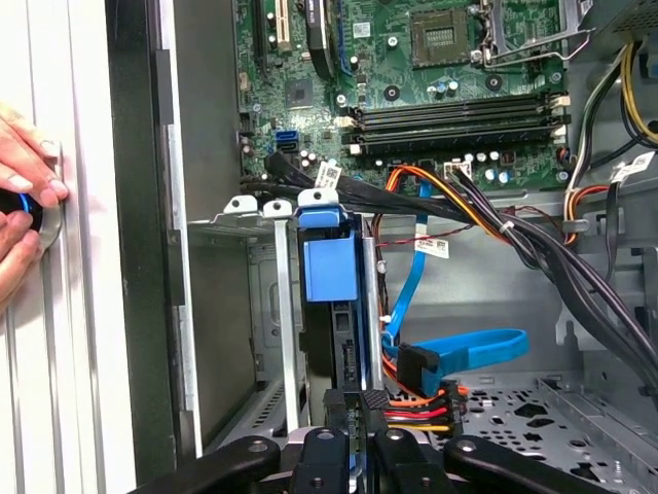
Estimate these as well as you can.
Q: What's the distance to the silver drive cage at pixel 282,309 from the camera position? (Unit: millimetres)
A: 179mm
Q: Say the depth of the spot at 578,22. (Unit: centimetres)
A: 27.0cm
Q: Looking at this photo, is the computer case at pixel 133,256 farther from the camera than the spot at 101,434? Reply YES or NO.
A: NO
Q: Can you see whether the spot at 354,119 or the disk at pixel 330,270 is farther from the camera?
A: the spot at 354,119
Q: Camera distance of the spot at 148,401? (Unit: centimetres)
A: 16.6cm
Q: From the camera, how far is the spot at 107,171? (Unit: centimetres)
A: 35.9cm
